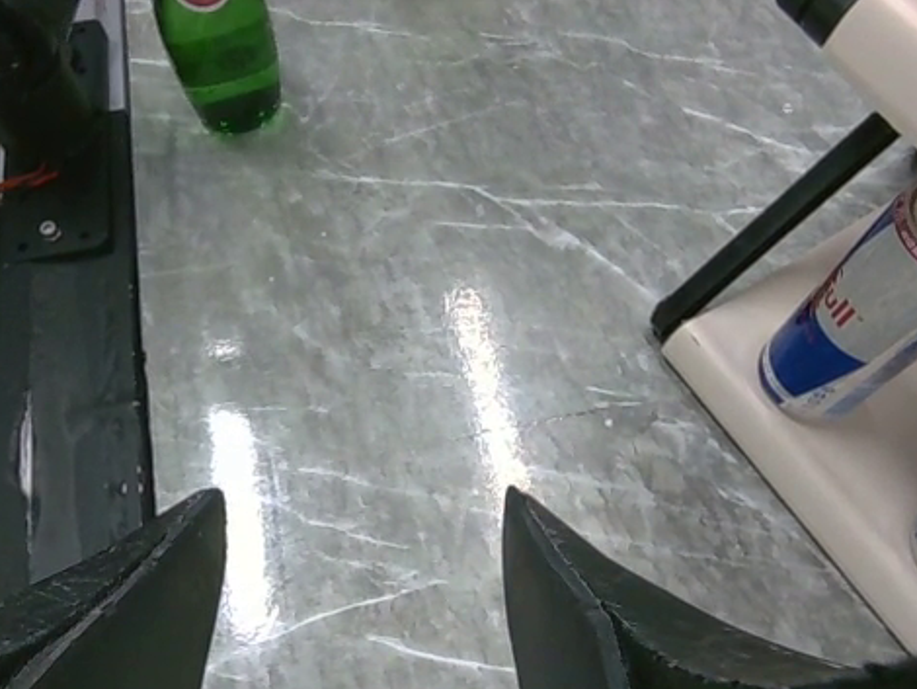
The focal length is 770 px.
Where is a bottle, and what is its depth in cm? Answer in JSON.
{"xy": [209, 6], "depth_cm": 42.5}
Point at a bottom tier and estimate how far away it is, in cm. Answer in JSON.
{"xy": [855, 477], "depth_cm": 37.8}
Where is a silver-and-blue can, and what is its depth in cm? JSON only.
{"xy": [916, 276], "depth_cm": 28.3}
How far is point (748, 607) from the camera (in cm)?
38.3
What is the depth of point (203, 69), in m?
0.462
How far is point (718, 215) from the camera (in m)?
0.469
